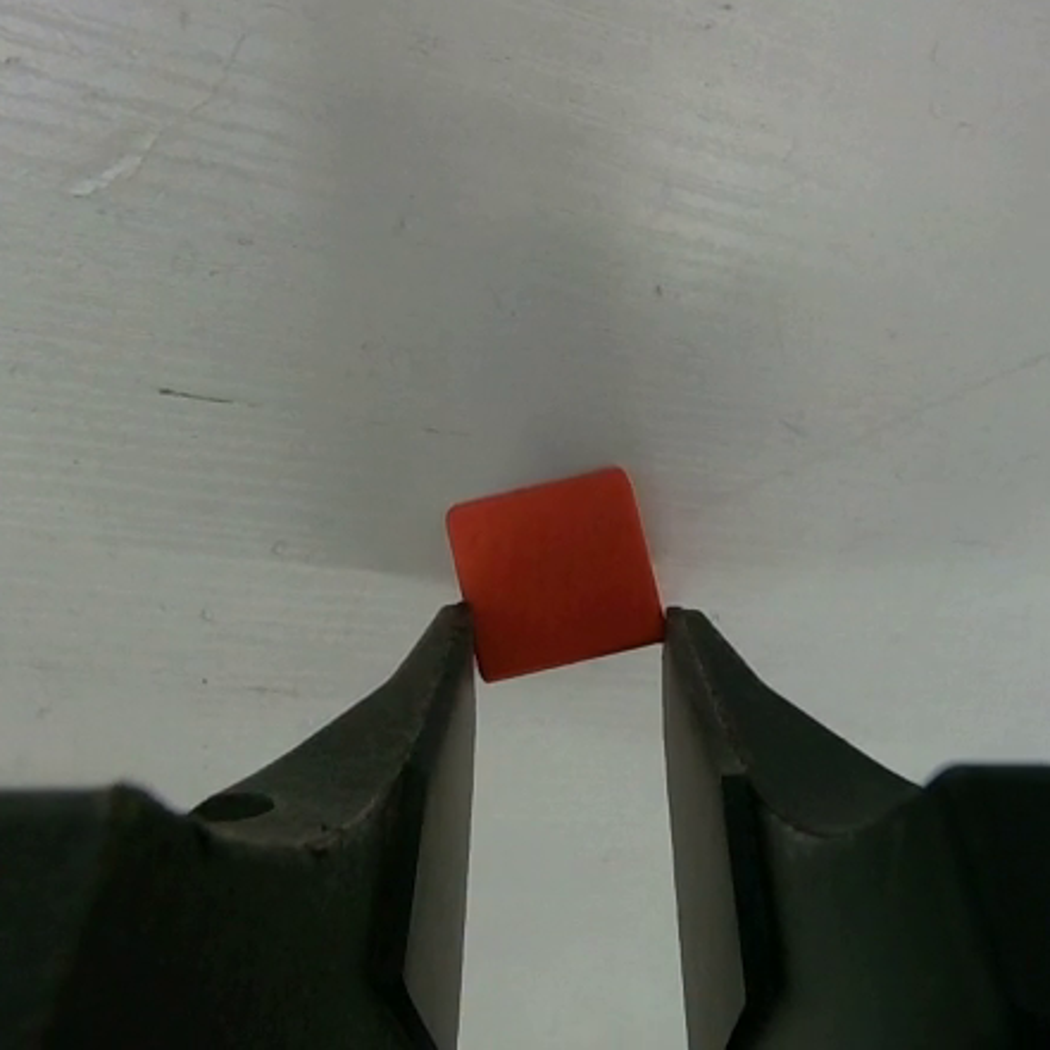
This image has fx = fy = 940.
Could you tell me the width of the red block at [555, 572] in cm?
roughly 2.8cm

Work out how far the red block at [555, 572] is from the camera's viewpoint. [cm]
roughly 14.0cm

